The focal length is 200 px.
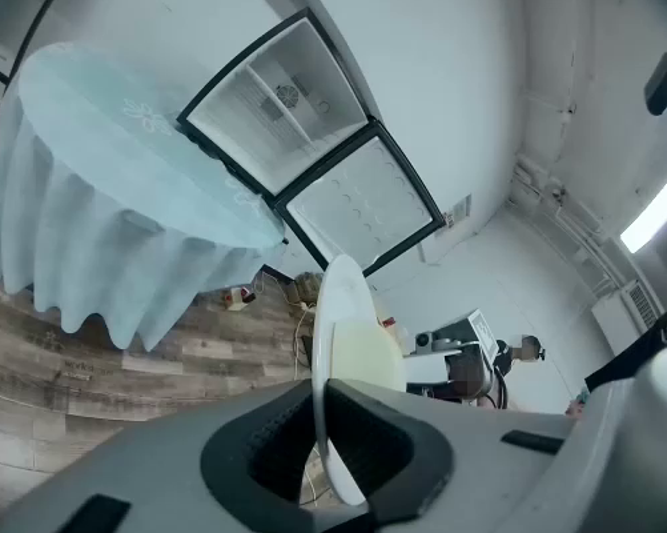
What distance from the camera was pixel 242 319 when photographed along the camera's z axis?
1.268 m

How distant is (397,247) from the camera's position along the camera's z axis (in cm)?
67.5

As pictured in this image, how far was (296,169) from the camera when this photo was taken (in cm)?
67.0

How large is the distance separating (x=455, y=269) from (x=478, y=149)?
157.2 centimetres

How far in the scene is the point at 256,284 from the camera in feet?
5.338

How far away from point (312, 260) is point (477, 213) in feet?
7.142

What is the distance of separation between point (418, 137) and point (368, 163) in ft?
3.142

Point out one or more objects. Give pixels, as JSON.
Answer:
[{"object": "plate", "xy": [342, 288]}, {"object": "fridge", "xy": [308, 133]}]

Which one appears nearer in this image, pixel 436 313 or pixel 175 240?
pixel 175 240

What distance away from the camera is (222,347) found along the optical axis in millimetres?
991

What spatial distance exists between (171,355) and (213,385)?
254 millimetres

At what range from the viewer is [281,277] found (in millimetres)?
2017

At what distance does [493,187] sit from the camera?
1.978m

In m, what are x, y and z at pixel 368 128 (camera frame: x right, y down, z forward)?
(0.113, -0.446, 0.577)

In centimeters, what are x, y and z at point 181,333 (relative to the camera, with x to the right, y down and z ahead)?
(-74.5, 32.7, 81.2)

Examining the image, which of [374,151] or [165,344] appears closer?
[374,151]

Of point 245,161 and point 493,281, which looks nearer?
point 245,161

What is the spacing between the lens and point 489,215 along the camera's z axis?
7.929 feet
